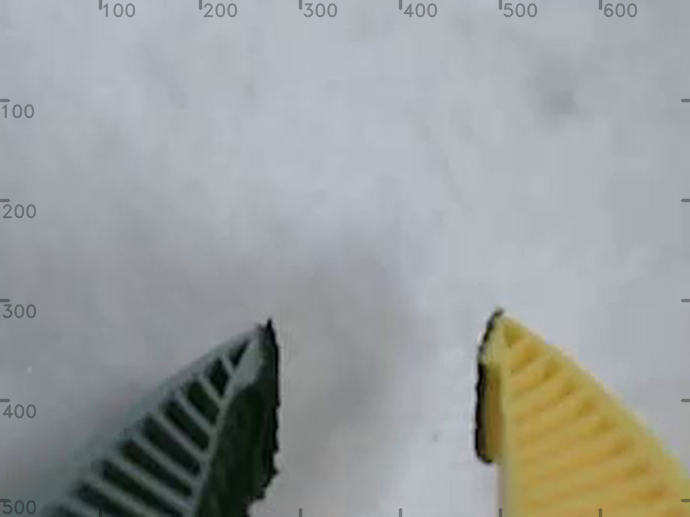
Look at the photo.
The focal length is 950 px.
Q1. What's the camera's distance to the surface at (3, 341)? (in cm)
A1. roughly 15.1 centimeters

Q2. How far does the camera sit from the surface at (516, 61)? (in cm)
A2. roughly 15.7 centimeters

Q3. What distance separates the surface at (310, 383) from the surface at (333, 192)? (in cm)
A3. roughly 3.1 centimeters

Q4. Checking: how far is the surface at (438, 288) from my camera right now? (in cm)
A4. roughly 15.4 centimeters

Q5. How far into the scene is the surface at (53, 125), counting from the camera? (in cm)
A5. roughly 15.3 centimeters

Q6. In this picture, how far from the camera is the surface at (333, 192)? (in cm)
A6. roughly 15.4 centimeters

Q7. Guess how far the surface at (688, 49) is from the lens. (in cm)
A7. roughly 15.6 centimeters

